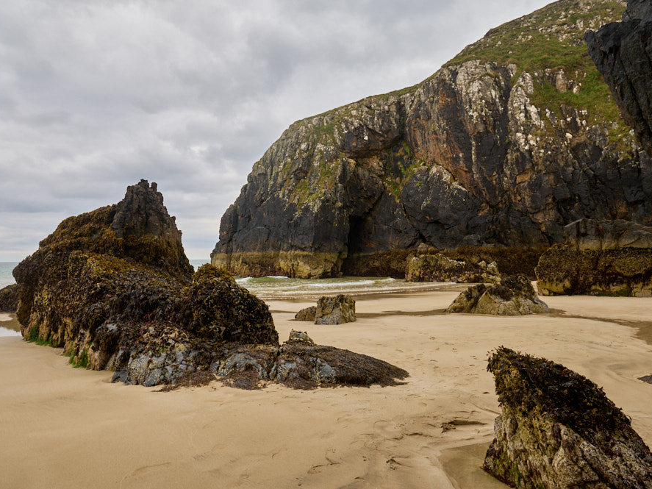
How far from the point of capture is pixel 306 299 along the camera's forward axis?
19.2m

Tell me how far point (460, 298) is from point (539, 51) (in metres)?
46.8

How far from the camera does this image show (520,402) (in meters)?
2.16

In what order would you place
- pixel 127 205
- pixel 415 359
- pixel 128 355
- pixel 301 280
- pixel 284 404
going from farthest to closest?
pixel 301 280
pixel 127 205
pixel 415 359
pixel 128 355
pixel 284 404

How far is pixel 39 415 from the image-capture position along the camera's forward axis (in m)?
3.18

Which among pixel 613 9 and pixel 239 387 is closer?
pixel 239 387

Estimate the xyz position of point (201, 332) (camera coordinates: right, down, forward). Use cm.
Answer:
(-177, 125, 483)

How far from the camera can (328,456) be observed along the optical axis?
7.82ft

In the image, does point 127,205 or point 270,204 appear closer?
point 127,205

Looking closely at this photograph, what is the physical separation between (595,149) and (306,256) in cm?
3339

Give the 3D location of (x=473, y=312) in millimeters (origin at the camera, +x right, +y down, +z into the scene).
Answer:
(4815, 2233, 10833)

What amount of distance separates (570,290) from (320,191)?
36.1 m

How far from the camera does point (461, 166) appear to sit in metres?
40.4

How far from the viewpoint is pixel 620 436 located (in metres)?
1.91

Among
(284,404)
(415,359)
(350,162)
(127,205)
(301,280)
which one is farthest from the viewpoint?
(350,162)

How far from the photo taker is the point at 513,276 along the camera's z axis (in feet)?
36.4

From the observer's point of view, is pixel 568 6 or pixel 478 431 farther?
pixel 568 6

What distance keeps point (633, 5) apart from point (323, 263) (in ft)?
123

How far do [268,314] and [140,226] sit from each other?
6129 mm

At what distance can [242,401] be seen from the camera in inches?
133

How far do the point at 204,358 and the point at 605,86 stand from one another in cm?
4754

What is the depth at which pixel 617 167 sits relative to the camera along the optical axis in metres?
30.7

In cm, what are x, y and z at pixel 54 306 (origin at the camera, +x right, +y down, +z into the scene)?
(-566, 129, 721)
